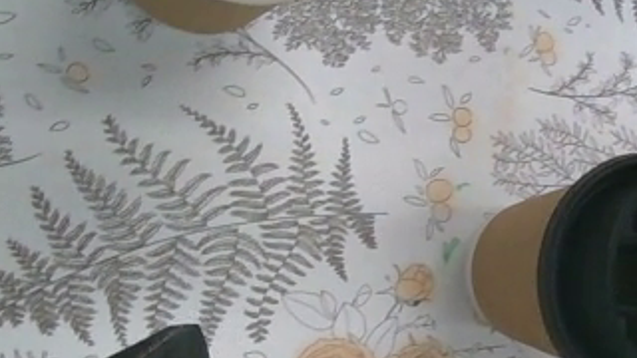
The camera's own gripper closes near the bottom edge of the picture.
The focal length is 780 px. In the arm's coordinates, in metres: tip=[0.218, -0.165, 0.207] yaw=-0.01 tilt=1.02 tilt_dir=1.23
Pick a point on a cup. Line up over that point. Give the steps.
Cup: pixel (622, 269)
Spot straight below the gripper: (216, 323)
Error right in the picture ≈ 0.117 m
Error up in the picture ≈ 0.020 m
Picture right, in the arm's axes = (cos(yaw), sin(yaw)) = (cos(-0.01), sin(-0.01)) = (1.000, -0.010)
Picture up, in the arm's axes = (-sin(yaw), cos(yaw)) = (0.010, 1.000)
Move = error right × picture right + error up × picture up = 0.117 × (1.000, -0.010) + 0.020 × (0.010, 1.000) = (0.117, 0.019) m
New position = tip + move = (0.218, -0.165) + (0.117, 0.019) = (0.335, -0.146) m
Length of the move = √(0.117² + 0.019²) = 0.119 m
Already lined up (within 0.02 m)? 0.119 ≥ 0.02, so no
